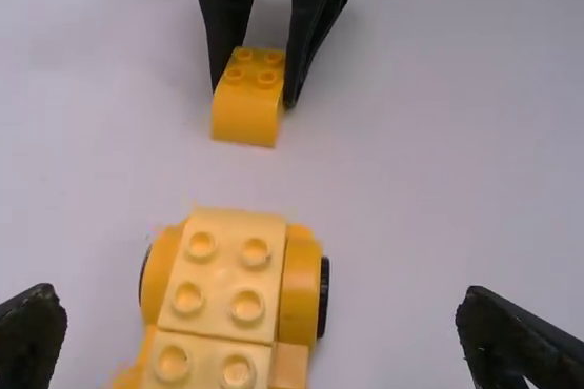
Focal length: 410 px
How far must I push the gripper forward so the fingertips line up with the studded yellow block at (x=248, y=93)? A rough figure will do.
12 cm forward.
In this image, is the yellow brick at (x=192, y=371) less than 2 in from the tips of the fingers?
yes
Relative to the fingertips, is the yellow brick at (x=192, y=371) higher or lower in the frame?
Lower.
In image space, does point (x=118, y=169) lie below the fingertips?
No.
